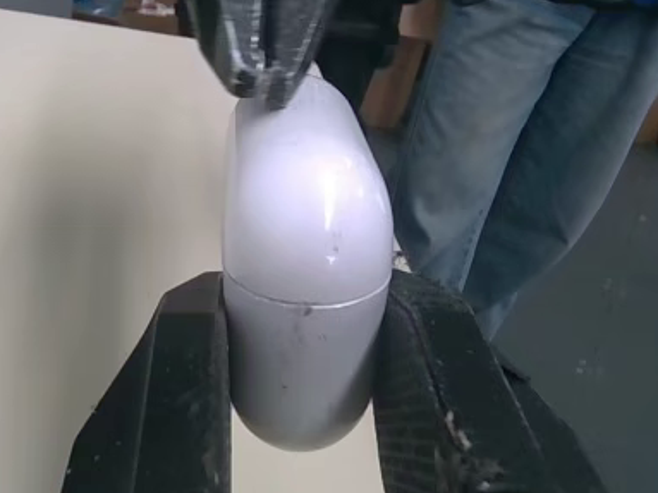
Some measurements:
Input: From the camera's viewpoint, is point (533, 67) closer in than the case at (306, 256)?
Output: no
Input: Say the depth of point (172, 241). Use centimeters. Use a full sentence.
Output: The distance from the camera to point (172, 241) is 29.1 cm.
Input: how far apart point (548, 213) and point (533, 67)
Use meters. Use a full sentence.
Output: A string stretched from point (548, 213) to point (533, 67) would measure 0.249 m.
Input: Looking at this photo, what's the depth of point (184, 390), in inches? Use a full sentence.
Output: Along the camera's viewing axis, point (184, 390) is 2.6 in out.
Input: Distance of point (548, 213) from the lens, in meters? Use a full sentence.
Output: In camera coordinates, point (548, 213) has a depth of 1.037 m.
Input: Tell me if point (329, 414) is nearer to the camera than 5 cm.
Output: no
